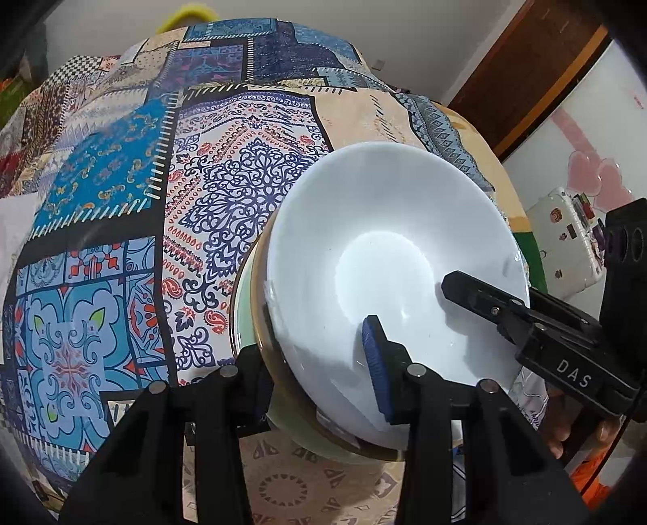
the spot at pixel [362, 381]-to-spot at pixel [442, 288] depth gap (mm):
37
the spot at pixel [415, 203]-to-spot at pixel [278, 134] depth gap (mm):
84
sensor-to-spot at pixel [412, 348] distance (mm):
130
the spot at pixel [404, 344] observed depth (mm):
130
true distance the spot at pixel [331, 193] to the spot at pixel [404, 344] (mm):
91
